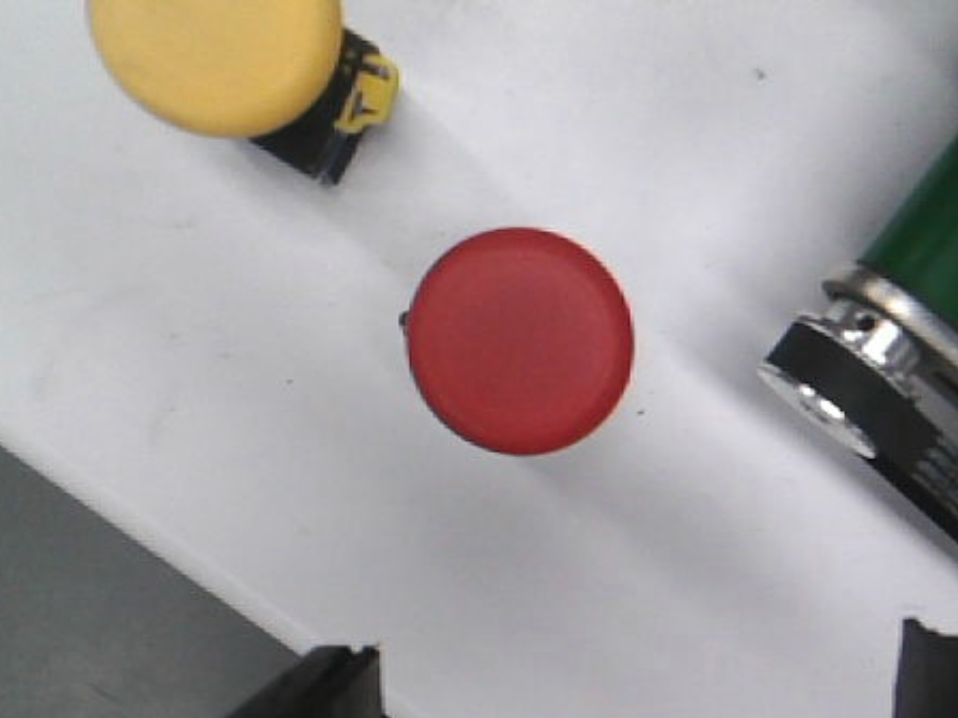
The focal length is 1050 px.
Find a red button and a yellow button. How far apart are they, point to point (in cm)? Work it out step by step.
Red button: at (519, 322), depth ≈ 17.9 cm
Yellow button: at (215, 65), depth ≈ 16.7 cm
Gap in the image plane ≈ 6.0 cm
Depth gap = 17.9 - 16.7 = 1.2 cm
Straight-line distance = sqrt(gap in the image plane^2 + depth gap^2) = sqrt(6.0^2 + 1.2^2) = 6.1 cm
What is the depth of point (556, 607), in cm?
26.5
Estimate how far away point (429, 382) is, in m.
0.179
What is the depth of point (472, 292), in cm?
17.8
